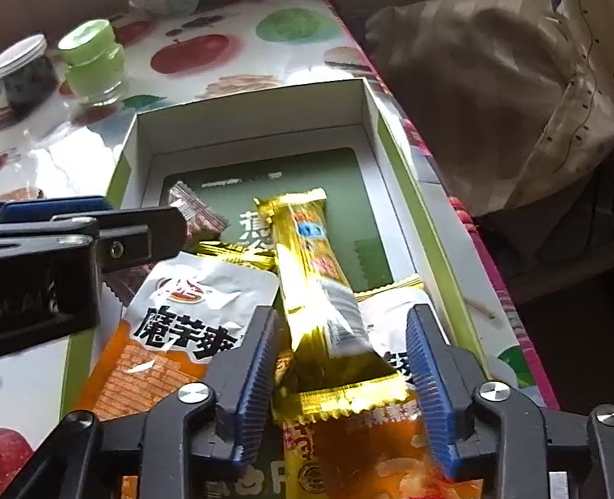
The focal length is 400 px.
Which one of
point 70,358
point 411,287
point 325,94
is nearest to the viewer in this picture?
point 70,358

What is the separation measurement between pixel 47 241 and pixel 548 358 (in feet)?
2.53

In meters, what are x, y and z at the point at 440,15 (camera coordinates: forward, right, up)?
(0.461, 0.182, 0.324)

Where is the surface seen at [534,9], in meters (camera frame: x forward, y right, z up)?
(0.391, 0.299, 0.314)

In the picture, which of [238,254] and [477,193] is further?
[477,193]

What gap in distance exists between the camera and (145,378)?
12.4cm

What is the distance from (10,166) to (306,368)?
317mm

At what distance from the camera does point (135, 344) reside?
5.27 inches

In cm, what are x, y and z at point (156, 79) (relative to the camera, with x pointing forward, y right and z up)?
(31.9, -14.0, 14.9)

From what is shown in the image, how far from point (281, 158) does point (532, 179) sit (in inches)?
14.09

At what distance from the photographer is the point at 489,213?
18.49 inches

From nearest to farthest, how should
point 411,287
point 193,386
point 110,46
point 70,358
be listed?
point 193,386 < point 70,358 < point 411,287 < point 110,46

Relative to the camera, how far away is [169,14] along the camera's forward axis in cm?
41.8

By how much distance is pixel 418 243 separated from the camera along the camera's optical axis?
0.544 feet

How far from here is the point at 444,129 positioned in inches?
20.21

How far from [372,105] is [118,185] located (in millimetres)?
147

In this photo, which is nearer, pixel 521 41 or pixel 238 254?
pixel 238 254

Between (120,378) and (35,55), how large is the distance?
0.36m

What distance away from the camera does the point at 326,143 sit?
0.24m

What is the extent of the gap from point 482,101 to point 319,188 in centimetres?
37.0

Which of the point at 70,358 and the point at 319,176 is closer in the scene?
the point at 70,358

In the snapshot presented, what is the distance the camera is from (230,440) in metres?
0.07

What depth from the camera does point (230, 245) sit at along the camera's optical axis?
0.18 meters
